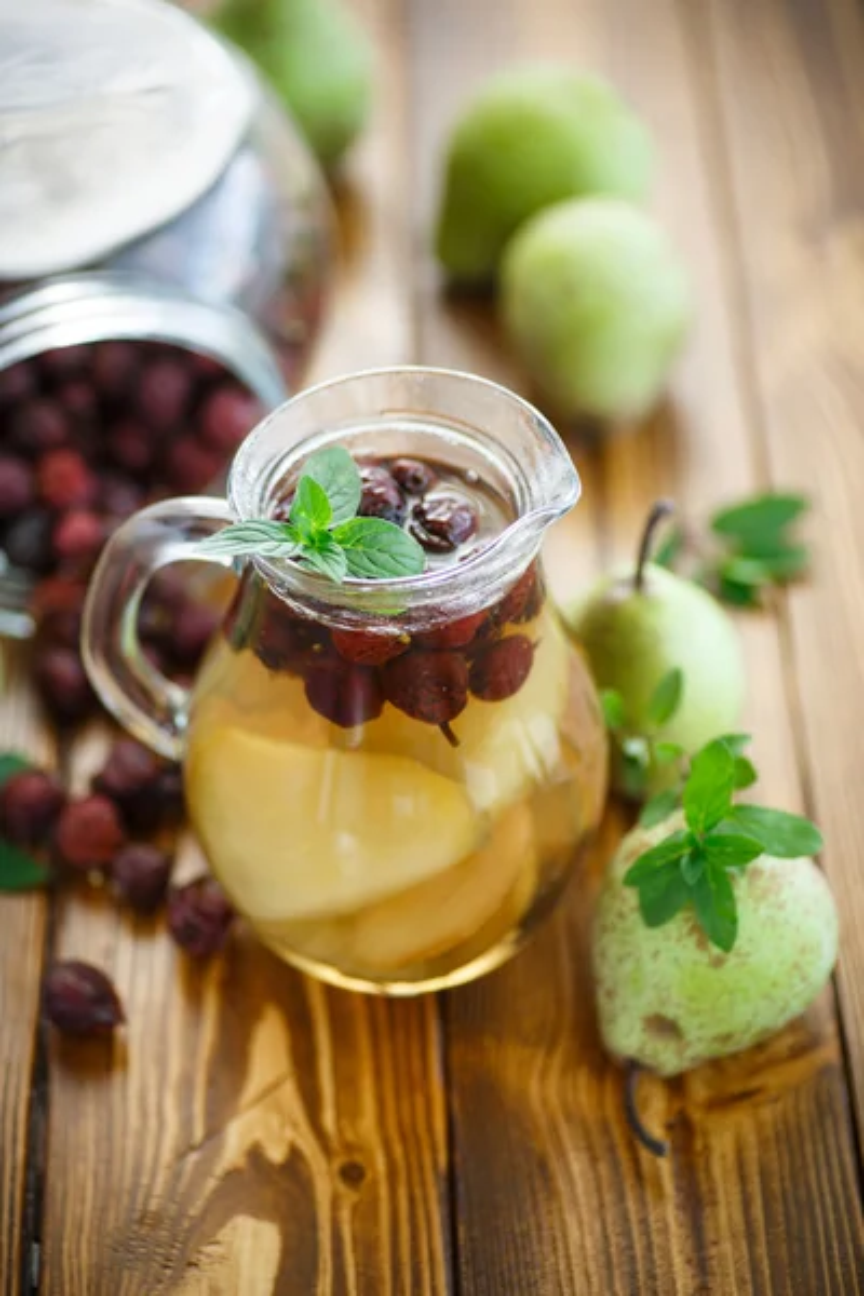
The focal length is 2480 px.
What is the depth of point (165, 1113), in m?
0.664
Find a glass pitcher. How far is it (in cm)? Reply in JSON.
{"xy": [379, 698], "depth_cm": 59.6}
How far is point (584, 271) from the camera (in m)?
0.833
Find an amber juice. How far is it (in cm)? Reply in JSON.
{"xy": [394, 811], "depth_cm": 60.8}
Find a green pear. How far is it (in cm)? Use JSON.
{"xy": [657, 646], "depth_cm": 70.4}
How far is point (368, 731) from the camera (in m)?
0.600
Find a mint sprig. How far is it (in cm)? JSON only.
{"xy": [327, 528], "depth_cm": 57.7}
